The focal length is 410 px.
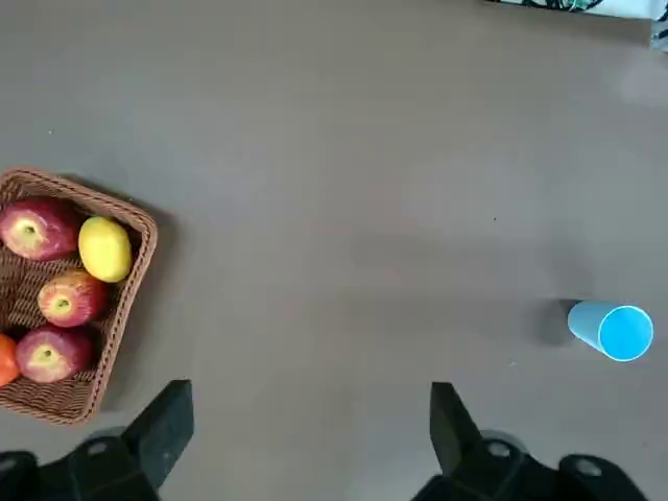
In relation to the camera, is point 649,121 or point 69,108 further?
point 649,121

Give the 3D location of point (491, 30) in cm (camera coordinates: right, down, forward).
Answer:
(21.9, -31.9, 56.6)

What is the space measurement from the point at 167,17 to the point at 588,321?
2.323 feet

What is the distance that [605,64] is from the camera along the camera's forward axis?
0.584 metres

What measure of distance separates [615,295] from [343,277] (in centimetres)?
42.5

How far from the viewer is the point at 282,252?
0.575m

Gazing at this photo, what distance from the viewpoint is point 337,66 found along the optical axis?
0.555 metres

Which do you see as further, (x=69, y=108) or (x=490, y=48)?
(x=490, y=48)

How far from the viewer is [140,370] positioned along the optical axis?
57.5cm

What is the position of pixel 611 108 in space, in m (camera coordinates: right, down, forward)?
(0.406, -0.219, 0.591)

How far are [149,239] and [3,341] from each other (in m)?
0.221

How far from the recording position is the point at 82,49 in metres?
0.527

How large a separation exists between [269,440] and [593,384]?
513 millimetres

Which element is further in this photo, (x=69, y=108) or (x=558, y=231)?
(x=558, y=231)

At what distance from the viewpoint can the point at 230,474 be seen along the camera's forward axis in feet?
1.977

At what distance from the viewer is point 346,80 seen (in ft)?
1.831

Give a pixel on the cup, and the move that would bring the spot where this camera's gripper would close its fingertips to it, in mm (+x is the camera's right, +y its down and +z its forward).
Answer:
[613, 331], offset (393, 54, 400)

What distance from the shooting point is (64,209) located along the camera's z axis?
1.624 ft
